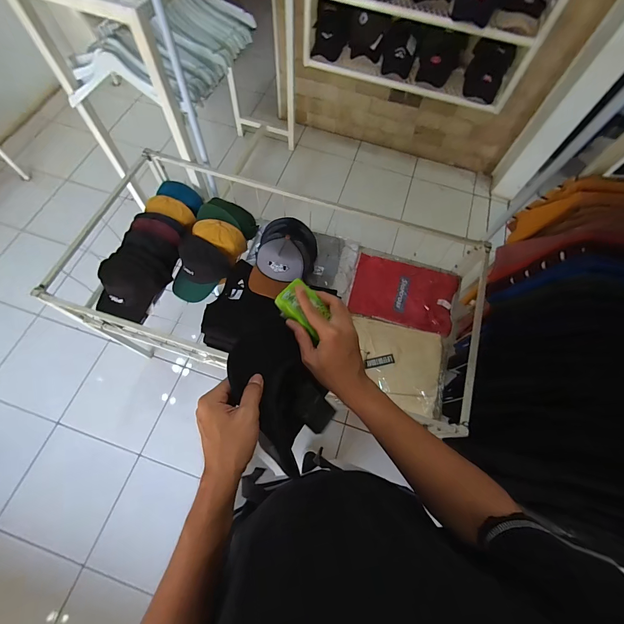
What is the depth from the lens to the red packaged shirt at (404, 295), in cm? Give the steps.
Edge pixels: (353, 281), (451, 306)
Physical size parallel to the image plane ≈ 36.4 cm
Apparent size = √((451 − 353)² + (306 − 281)²) = 101 px
Focal length ≈ 310 px
Distance from the camera = focal length × physical size ÷ apparent size = 310 × 36.4 ÷ 101 = 111.7 cm
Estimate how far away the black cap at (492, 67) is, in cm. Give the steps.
Edge pixels: (498, 41), (476, 101)
Physical size parallel to the image plane ≈ 29.1 cm
Apparent size = √((498 − 476)² + (101 − 41)²) = 64 px
Distance from the camera = focal length × physical size ÷ apparent size = 310 × 29.1 ÷ 64 = 141.0 cm
